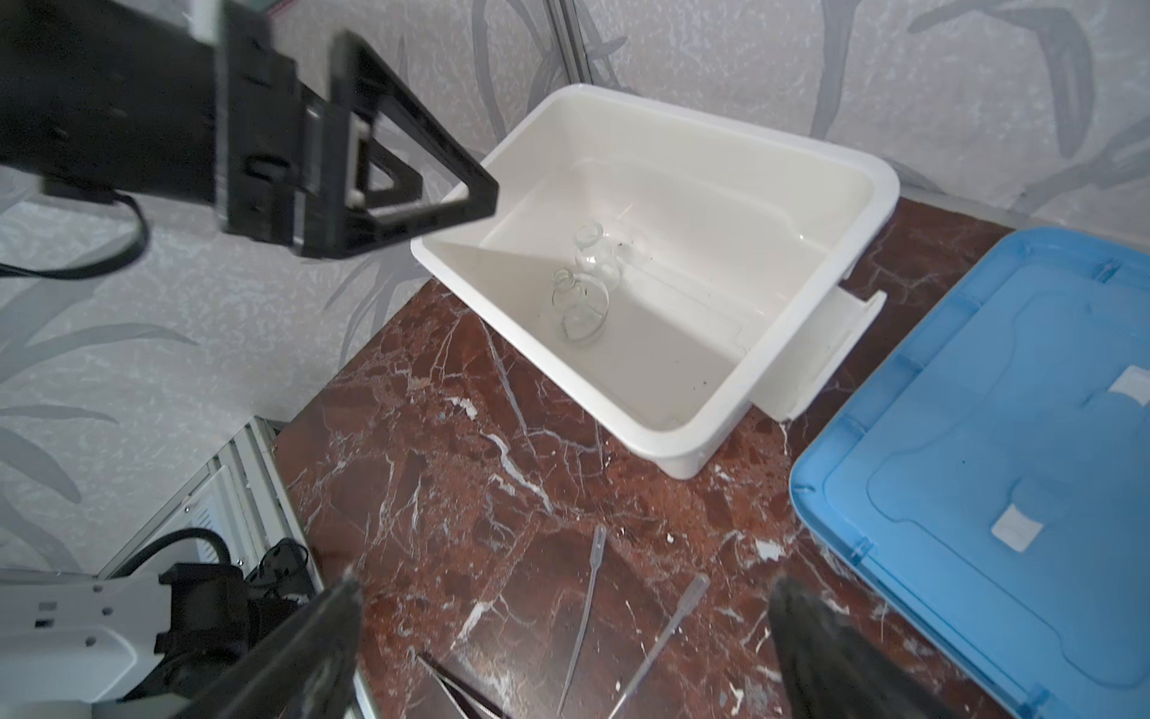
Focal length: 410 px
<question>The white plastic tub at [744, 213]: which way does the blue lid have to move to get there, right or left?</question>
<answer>left</answer>
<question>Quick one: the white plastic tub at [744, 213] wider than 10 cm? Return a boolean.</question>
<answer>true</answer>
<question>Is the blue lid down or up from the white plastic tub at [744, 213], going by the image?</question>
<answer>down</answer>
